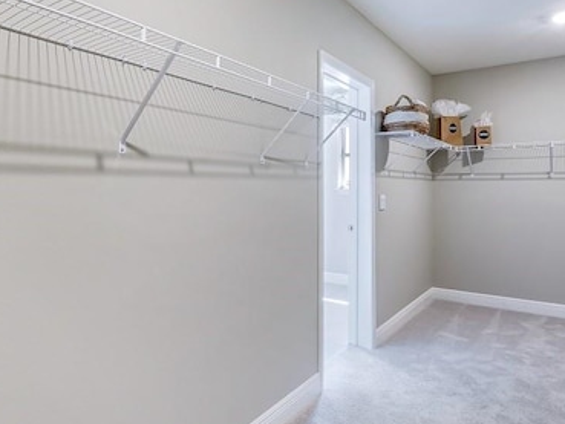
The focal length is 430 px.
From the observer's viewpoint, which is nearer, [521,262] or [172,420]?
[172,420]

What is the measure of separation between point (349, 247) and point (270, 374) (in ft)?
4.85

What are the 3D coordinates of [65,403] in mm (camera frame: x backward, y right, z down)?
(-1236, -628, 547)

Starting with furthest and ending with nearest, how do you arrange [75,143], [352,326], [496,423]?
[352,326] > [496,423] > [75,143]

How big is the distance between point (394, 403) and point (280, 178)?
1.44 metres

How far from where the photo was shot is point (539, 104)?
4230mm

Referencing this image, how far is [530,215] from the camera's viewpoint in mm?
4329

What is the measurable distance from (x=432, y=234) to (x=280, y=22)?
3.29 m

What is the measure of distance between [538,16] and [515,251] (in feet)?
7.29

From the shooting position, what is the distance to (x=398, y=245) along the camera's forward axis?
12.7ft

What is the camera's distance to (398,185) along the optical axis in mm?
3859

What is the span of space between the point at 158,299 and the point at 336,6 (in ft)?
6.91

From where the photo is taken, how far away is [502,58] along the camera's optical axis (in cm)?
416

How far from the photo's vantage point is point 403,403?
8.44 feet

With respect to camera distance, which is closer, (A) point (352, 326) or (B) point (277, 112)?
(B) point (277, 112)

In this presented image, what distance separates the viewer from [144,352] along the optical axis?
1474 millimetres

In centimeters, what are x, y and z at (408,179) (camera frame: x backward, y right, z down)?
(-408, 113, -31)

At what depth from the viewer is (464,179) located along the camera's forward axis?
15.1 feet

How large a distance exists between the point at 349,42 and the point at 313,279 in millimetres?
1569

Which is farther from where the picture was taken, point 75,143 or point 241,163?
point 241,163

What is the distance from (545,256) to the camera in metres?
4.29

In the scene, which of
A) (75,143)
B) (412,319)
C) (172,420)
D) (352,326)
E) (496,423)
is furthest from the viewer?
(412,319)

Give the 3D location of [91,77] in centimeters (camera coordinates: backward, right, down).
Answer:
(-125, -58, -41)
